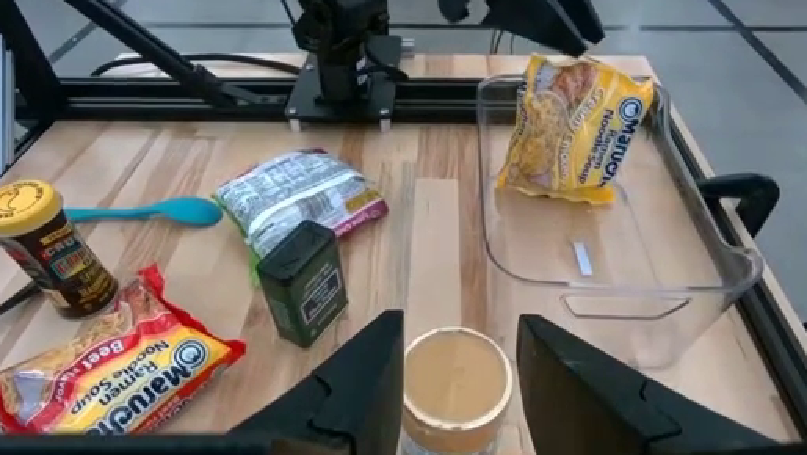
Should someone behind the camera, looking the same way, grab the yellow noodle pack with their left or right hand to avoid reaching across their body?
right
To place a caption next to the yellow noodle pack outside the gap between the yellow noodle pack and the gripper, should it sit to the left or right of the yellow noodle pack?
right
